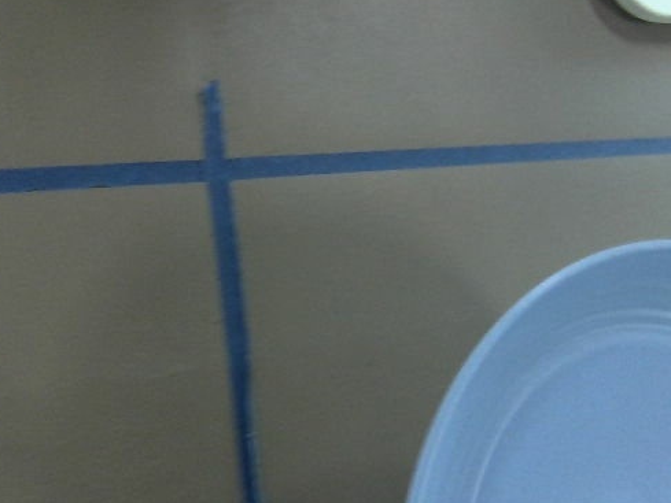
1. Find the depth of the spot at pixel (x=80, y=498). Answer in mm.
229mm.
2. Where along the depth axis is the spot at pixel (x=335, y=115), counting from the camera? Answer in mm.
302mm.
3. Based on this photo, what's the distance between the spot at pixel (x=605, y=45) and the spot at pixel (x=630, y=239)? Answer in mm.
117mm.
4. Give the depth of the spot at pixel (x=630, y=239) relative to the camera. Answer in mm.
337mm.
